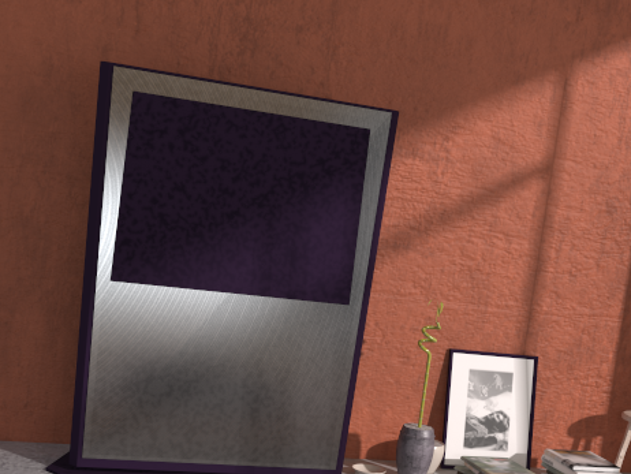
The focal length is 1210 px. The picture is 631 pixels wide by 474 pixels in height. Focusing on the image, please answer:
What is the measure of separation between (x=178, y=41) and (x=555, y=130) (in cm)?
180

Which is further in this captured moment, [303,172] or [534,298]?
[534,298]

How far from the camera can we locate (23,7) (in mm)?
5000

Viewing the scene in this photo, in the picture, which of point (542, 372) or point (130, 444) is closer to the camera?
point (130, 444)

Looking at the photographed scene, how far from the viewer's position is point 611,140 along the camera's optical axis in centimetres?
576

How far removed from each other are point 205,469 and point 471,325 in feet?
4.89

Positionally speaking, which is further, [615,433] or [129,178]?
[615,433]

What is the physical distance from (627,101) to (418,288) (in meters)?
1.38

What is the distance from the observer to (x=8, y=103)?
16.5ft

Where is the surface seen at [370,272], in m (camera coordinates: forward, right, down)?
(5.06, 0.23, 0.15)

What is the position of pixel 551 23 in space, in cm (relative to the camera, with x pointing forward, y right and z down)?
(562, 110, -100)

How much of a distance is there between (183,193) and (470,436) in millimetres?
1843

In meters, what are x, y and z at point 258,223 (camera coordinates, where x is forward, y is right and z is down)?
(4.90, -0.22, -0.05)

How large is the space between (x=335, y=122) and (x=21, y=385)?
1.69m

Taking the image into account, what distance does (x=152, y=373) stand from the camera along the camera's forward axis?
15.8 feet

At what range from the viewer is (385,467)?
5.46m

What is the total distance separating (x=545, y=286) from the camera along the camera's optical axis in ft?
18.8

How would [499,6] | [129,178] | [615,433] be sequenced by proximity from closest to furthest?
[129,178]
[499,6]
[615,433]

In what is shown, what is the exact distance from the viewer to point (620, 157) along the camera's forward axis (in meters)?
5.78

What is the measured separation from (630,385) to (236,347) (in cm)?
216

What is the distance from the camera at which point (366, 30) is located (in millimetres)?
5384

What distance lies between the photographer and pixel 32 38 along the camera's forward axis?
16.5 ft

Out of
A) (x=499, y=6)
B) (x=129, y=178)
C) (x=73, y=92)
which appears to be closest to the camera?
(x=129, y=178)
